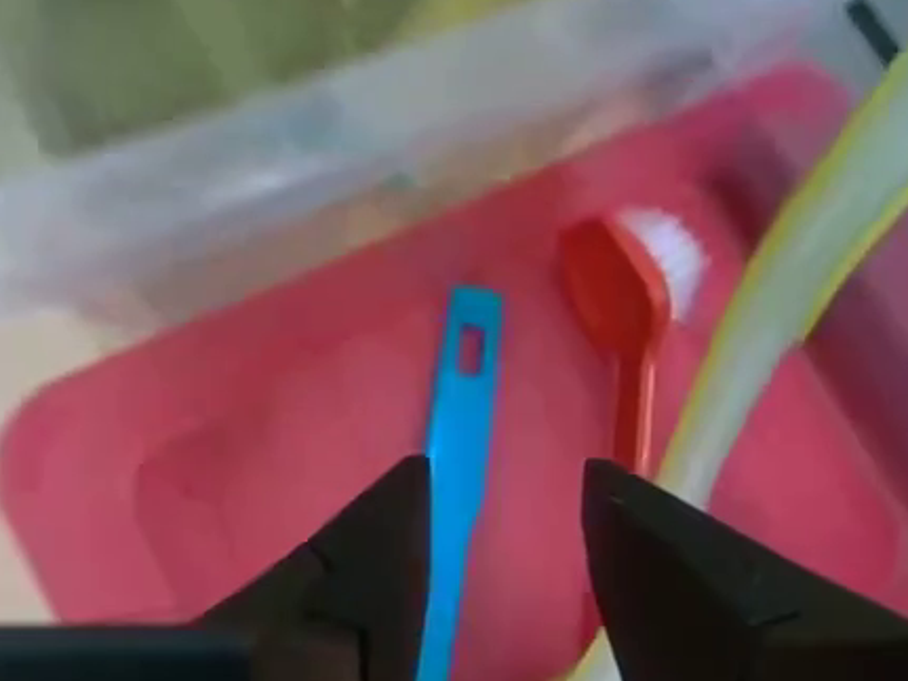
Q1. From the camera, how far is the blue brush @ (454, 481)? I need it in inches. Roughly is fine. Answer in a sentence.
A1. It's about 8 inches away.

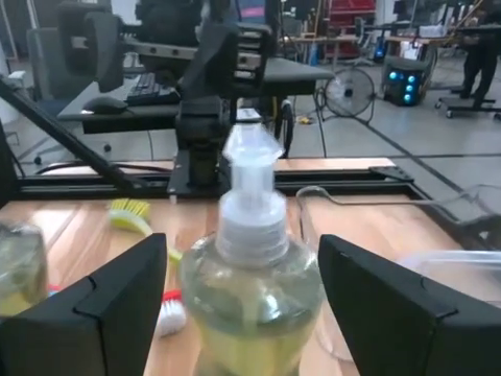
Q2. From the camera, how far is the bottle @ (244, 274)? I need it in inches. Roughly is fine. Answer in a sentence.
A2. It's about 5 inches away.

